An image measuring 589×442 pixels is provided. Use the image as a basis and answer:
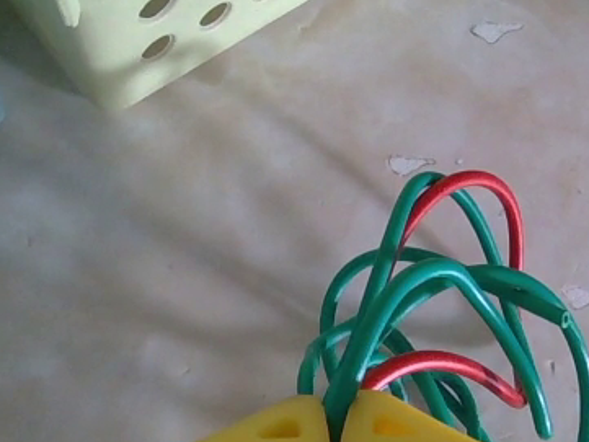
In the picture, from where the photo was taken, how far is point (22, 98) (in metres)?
0.151

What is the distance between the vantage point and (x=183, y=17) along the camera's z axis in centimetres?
13.0

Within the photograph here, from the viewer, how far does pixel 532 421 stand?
0.483 feet

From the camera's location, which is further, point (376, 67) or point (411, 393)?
point (376, 67)

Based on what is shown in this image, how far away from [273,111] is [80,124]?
4.6cm

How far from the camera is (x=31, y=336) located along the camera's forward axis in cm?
13.6

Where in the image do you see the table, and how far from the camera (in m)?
(146, 274), 0.143 m

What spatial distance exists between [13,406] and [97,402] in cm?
1.6

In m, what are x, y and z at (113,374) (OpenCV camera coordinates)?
(-0.037, 0.032, 0.136)

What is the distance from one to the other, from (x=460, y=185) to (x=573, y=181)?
0.064 m

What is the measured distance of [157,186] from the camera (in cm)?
15.0

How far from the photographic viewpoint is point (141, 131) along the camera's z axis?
0.153 meters

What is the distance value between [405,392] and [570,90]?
0.100m

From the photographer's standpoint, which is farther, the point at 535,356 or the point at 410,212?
the point at 535,356

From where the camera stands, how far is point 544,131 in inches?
6.79

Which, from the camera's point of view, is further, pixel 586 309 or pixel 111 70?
pixel 586 309

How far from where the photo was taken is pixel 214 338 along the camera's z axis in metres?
0.142

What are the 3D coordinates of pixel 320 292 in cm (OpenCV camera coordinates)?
(0.6, 1.6, 14.8)
